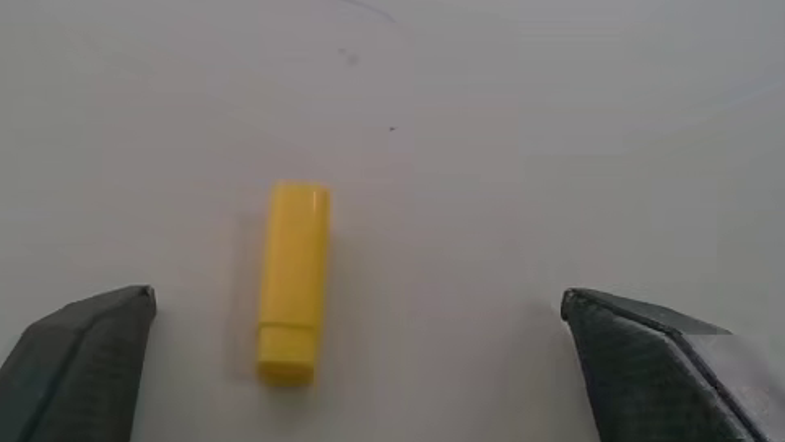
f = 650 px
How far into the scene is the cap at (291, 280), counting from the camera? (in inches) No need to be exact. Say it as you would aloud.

four inches

